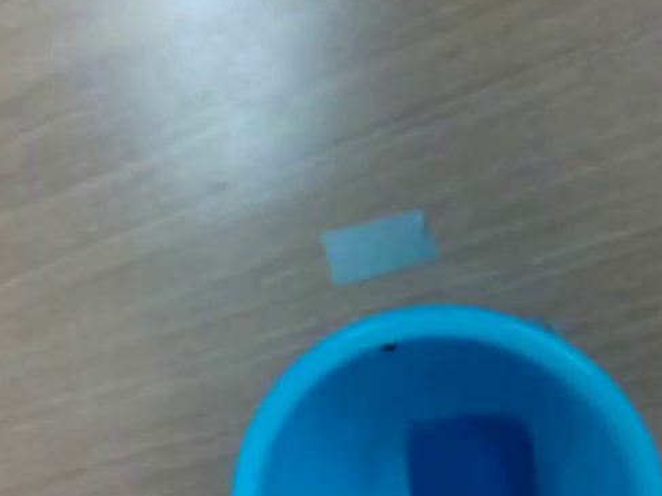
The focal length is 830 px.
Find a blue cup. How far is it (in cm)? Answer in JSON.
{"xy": [318, 443], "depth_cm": 24.9}
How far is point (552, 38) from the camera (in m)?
0.252
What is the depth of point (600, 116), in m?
0.252
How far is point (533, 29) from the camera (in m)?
0.252
